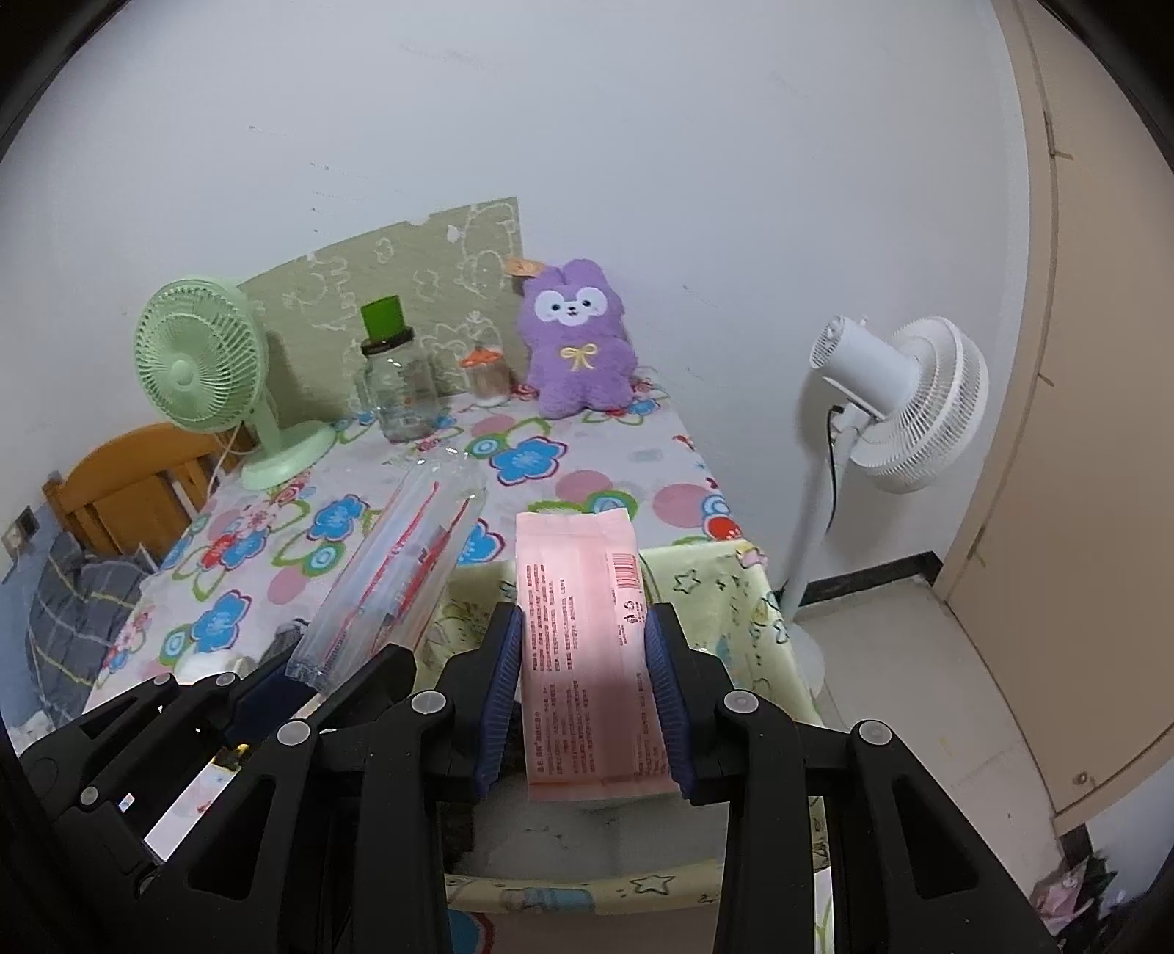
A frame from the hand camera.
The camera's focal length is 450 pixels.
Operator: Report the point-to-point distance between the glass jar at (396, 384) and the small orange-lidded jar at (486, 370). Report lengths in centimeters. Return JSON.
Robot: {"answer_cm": 12.2}
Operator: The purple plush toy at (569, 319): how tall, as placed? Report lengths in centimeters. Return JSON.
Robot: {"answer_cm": 15.8}
